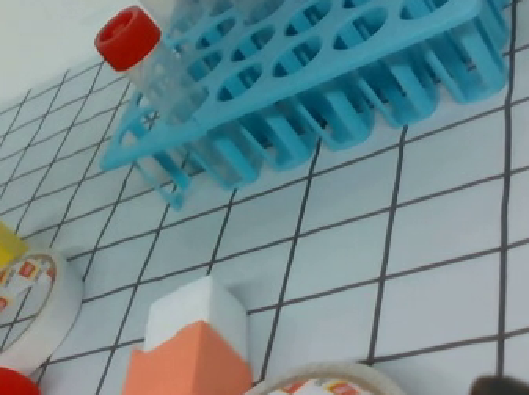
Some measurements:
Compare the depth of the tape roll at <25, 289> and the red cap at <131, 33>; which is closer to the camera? the red cap
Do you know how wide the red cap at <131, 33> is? about 1.1 inches
